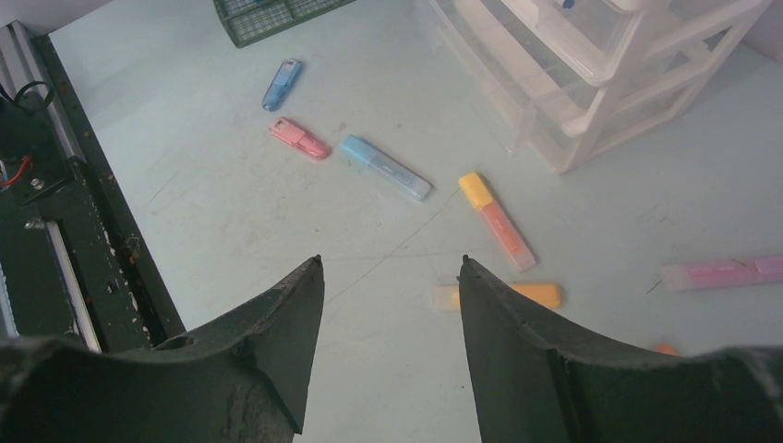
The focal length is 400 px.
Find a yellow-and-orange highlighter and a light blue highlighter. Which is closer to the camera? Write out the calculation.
Yellow-and-orange highlighter: at (496, 221), depth ≈ 39.8 cm
Light blue highlighter: at (385, 167), depth ≈ 44.3 cm
Compare the depths: 39.8 < 44.3
Closer: yellow-and-orange highlighter
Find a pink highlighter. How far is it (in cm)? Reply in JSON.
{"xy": [298, 137], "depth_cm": 47.7}
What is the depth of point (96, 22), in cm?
65.0
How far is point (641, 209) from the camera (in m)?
0.400
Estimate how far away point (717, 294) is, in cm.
35.7
